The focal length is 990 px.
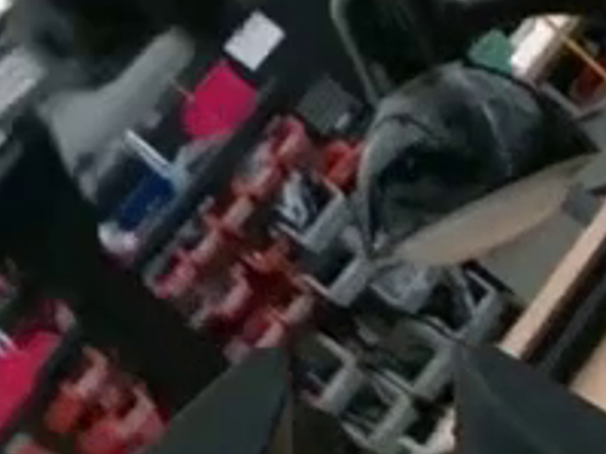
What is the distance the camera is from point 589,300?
2.435ft

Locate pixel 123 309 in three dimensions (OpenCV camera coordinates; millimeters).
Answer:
(-117, 53, 634)

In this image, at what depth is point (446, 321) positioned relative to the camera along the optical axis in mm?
2377

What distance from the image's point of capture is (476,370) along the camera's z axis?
0.321 feet

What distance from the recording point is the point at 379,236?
1.614 ft

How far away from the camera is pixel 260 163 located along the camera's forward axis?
92.91 inches

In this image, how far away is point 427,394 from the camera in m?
2.35

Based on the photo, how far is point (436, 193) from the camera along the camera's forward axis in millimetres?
477

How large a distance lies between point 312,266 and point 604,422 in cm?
226.2

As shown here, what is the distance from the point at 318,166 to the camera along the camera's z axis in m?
2.37

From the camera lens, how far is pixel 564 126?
47.9 cm

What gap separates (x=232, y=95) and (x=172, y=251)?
0.42 metres

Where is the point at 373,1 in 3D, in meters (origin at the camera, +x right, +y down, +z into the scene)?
(0.036, -0.116, 0.509)

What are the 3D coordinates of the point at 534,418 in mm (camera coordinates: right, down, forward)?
(20, 16, 85)
